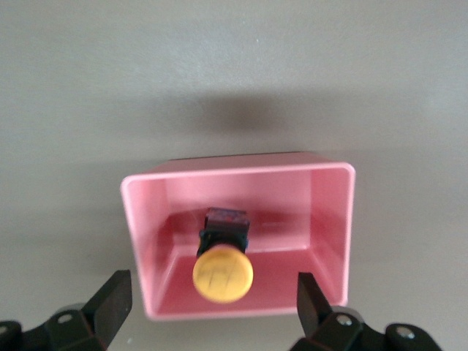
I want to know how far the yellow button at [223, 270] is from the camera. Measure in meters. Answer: 0.178 m
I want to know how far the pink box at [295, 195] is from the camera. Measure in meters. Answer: 0.255 m
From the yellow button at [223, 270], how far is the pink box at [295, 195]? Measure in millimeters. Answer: 107 mm
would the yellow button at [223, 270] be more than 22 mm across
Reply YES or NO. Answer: YES
